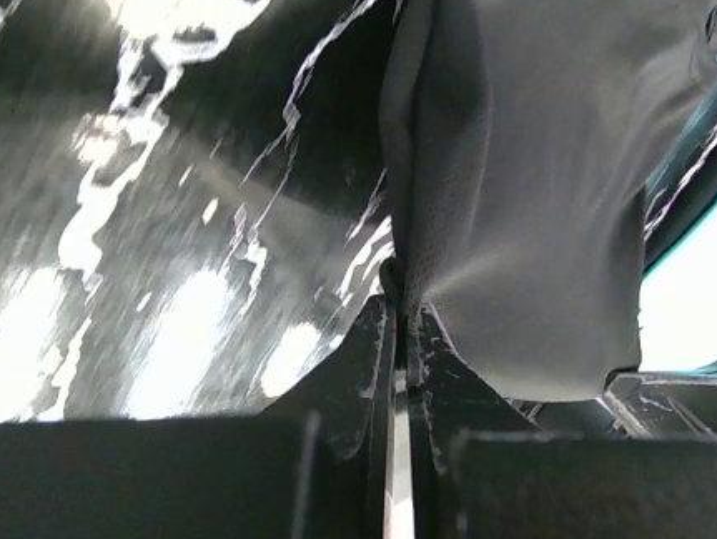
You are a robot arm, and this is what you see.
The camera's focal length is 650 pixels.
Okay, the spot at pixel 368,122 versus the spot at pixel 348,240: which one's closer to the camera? The spot at pixel 368,122.
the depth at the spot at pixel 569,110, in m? 0.237 m.
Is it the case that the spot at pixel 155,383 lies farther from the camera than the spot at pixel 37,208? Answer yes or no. Yes.
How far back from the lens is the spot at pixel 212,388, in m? 0.222 m.
